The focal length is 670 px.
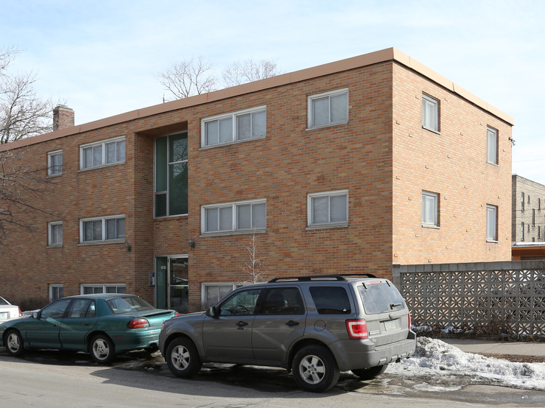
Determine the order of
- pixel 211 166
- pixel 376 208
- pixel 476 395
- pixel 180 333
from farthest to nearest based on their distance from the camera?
pixel 211 166 > pixel 376 208 > pixel 180 333 > pixel 476 395

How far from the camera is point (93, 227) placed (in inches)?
951

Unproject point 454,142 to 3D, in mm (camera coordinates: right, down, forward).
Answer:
(5368, -1818, 19950)

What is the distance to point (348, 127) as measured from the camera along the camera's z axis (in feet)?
56.9

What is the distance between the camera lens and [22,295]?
86.6 feet

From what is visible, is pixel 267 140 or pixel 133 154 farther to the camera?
pixel 133 154

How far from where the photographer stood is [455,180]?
19901 mm

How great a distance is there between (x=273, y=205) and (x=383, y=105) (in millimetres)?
4229

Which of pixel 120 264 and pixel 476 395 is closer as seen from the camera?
pixel 476 395

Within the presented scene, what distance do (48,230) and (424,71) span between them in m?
15.6

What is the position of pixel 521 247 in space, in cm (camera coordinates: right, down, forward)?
(1004, 173, 2752)

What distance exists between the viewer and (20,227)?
87.7 feet

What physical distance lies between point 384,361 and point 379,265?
23.5ft

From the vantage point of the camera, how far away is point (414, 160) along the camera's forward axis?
57.8ft

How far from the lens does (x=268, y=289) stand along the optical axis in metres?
10.4

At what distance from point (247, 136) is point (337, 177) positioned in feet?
11.5

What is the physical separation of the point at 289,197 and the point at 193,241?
13.0ft

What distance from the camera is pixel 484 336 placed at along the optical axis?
49.2 feet

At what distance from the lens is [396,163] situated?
16728 mm

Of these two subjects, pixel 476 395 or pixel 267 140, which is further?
pixel 267 140

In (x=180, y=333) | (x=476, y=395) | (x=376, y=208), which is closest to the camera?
(x=476, y=395)

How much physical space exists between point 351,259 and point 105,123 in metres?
11.1

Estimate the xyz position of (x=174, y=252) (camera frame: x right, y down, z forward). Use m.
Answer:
(-3.29, 1.61, 22.28)
